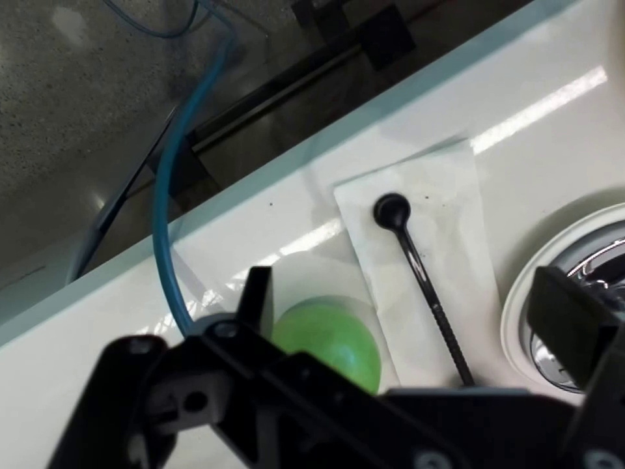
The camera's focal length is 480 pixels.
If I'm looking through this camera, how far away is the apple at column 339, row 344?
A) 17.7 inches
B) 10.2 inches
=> B) 10.2 inches
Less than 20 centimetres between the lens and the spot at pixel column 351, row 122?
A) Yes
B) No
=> B) No
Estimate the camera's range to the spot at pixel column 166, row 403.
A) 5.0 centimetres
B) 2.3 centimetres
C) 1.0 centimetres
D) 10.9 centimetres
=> D) 10.9 centimetres
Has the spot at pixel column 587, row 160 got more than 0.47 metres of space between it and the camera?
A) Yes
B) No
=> B) No
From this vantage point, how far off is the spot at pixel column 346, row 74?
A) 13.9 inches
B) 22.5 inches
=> A) 13.9 inches
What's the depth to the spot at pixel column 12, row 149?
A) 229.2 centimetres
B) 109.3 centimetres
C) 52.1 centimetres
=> B) 109.3 centimetres
